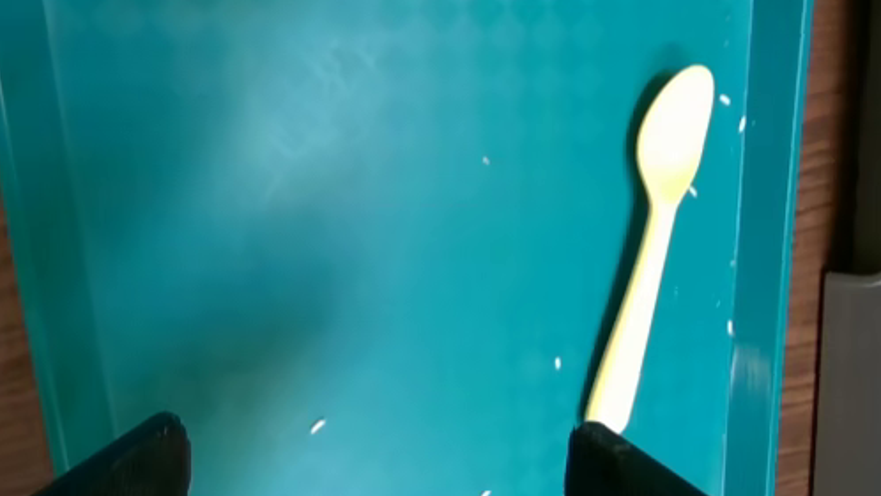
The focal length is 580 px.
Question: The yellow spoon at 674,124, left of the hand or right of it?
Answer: Right for the yellow spoon at 674,124.

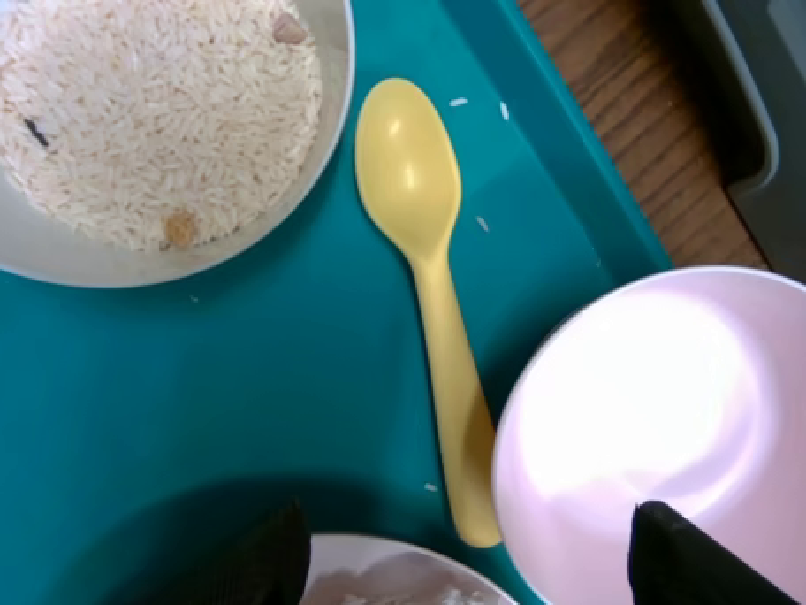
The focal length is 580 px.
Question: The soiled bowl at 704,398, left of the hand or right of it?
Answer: Right for the soiled bowl at 704,398.

